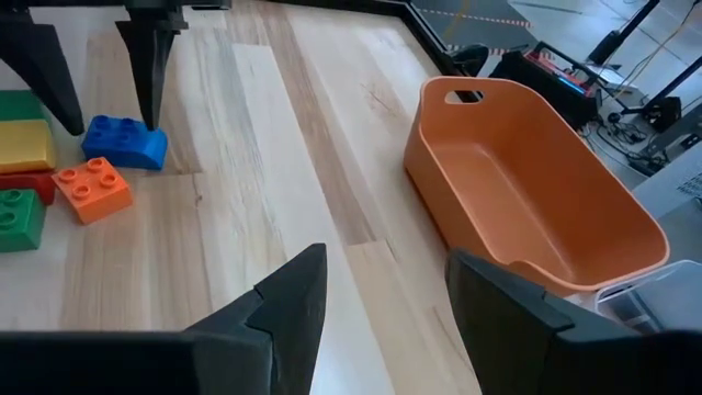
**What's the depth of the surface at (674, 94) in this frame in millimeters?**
2501 mm.

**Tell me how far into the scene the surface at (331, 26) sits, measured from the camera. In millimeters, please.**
480 mm.

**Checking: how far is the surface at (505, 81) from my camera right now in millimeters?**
345 mm.

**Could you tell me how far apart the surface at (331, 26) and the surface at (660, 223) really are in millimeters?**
2206 mm.

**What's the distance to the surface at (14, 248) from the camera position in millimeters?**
206 mm.

